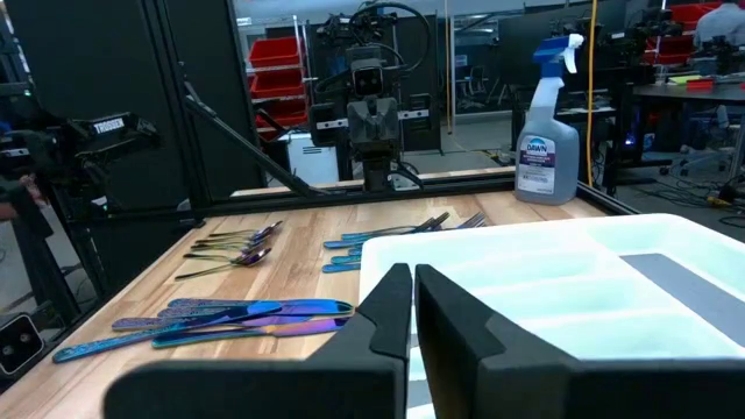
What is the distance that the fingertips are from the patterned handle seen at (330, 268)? Approximately 42.0 cm.
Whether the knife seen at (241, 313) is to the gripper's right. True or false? false
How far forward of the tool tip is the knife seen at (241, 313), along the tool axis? 26.4 cm or so.
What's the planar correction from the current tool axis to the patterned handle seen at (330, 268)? It's 7.3 cm to the left and 19.8 cm down.
